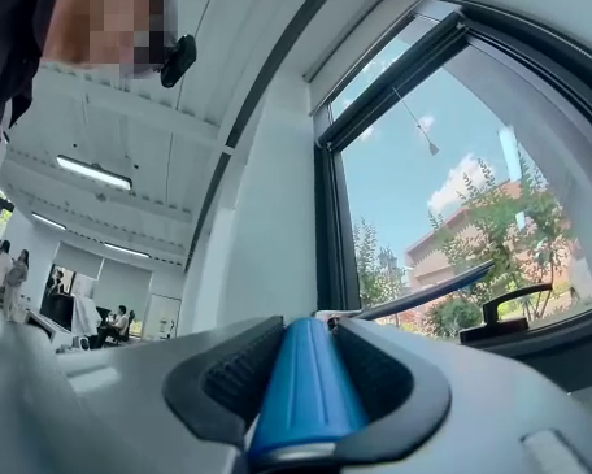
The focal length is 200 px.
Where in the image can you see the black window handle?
[492,312]

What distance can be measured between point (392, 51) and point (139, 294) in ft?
20.671

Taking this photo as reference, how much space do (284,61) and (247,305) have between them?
1.364 meters

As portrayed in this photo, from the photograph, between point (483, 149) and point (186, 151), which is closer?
point (483, 149)

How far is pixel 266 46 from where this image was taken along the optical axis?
0.944m

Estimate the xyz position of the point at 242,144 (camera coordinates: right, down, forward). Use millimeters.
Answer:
(-497, -826, 1638)

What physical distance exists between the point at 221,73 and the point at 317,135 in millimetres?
1225

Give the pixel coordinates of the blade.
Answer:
(431,292)

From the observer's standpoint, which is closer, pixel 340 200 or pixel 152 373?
pixel 152 373

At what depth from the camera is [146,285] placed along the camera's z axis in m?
4.500

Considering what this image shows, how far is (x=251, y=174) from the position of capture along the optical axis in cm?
54.6

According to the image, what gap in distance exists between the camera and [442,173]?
434 mm

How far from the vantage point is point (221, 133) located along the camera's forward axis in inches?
62.69

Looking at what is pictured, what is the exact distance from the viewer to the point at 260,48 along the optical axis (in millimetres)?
961

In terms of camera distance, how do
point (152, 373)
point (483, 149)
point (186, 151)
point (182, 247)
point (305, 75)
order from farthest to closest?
point (182, 247) → point (186, 151) → point (305, 75) → point (483, 149) → point (152, 373)

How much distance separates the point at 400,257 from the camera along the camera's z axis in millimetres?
498

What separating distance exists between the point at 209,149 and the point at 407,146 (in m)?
2.064

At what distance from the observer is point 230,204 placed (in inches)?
59.09

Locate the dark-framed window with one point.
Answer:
[451,222]

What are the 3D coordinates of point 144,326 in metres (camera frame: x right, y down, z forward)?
(-3.480, 2.088, 3.763)
